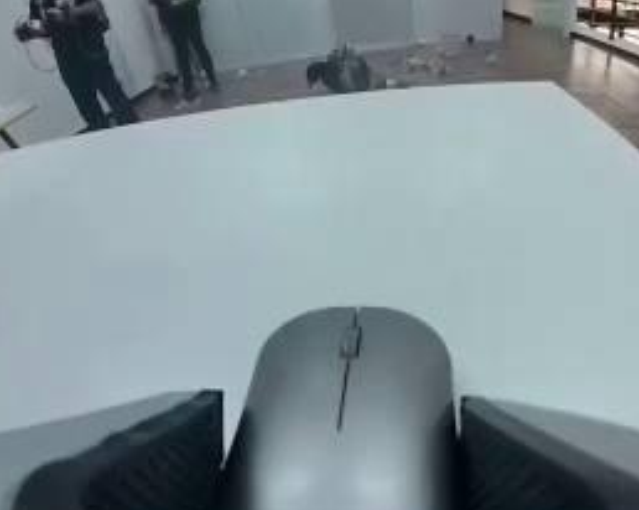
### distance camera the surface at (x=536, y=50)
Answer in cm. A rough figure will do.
313 centimetres

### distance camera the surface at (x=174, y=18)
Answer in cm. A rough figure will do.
297 centimetres

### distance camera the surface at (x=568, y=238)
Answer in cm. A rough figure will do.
16 centimetres

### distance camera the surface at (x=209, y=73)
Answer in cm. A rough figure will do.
357 centimetres

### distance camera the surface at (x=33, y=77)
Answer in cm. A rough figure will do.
254 centimetres

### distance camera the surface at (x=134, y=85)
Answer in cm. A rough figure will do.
384 centimetres

